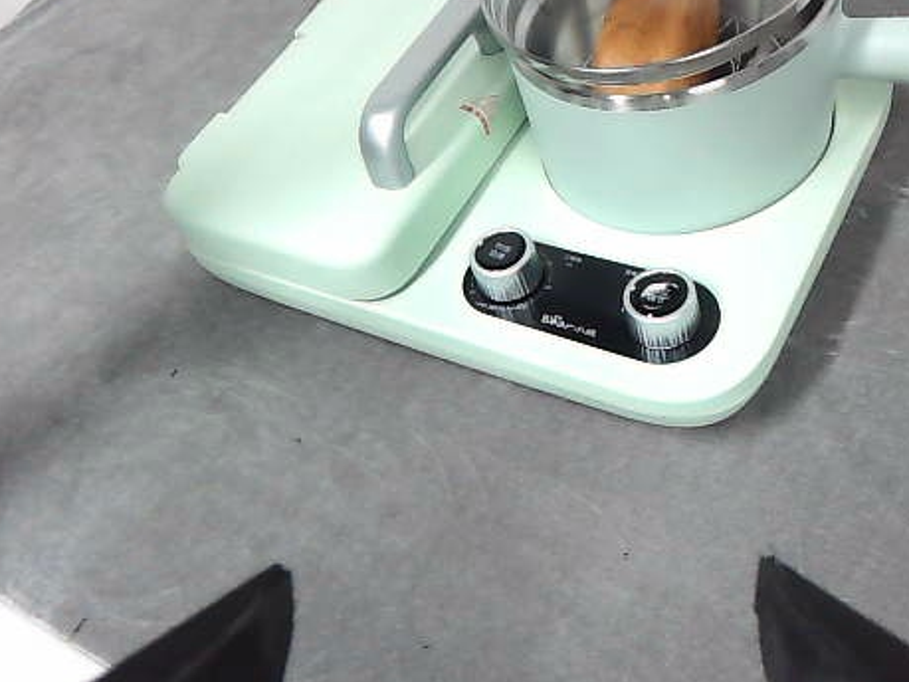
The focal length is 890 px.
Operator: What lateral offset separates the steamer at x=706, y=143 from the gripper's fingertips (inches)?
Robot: right 3 inches
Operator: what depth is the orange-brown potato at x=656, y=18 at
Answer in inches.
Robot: roughly 16 inches
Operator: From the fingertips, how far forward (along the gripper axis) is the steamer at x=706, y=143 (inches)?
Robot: roughly 12 inches
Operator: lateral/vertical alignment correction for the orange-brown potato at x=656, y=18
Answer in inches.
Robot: right 2 inches / up 3 inches
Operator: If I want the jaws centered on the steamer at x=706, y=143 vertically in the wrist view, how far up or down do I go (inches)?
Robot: up 1 inch
